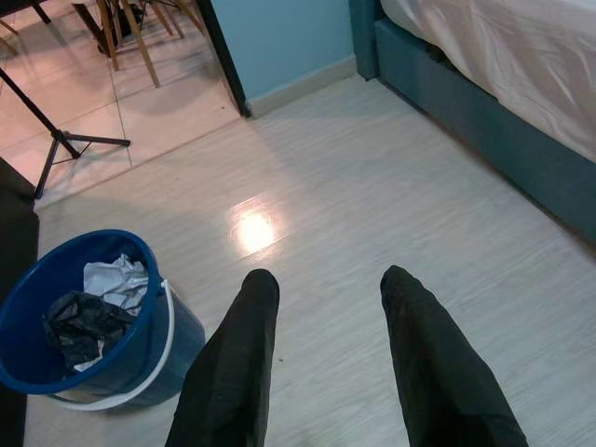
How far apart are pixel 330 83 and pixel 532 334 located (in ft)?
3.109

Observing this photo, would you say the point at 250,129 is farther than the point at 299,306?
Yes

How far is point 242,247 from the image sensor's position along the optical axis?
3.115 ft

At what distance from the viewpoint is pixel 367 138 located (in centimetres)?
109.7

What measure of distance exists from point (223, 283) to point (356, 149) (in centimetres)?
51.3

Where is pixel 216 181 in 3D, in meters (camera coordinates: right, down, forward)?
(-0.254, -0.127, 1.112)

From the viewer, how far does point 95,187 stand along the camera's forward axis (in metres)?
1.198

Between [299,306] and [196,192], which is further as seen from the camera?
[196,192]

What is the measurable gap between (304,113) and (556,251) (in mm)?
789

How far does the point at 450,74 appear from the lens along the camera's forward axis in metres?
0.898

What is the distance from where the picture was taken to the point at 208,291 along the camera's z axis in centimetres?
89.3

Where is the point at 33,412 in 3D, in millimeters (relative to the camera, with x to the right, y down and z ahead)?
(-560, 385, 798)

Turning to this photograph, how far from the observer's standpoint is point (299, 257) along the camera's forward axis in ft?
2.960

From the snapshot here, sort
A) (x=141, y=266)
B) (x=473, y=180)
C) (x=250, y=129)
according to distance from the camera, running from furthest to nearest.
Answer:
(x=250, y=129)
(x=473, y=180)
(x=141, y=266)

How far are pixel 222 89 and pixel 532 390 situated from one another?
50.31 inches

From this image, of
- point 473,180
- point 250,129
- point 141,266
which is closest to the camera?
point 141,266

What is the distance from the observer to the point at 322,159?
108.1 cm

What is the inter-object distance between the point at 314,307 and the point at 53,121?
4.438 ft

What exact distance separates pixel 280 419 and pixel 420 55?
886 mm

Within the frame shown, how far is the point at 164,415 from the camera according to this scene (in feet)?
2.442

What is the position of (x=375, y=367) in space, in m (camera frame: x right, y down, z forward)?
(0.132, 0.265, 0.722)

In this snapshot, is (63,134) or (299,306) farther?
(63,134)

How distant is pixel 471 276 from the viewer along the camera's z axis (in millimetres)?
799
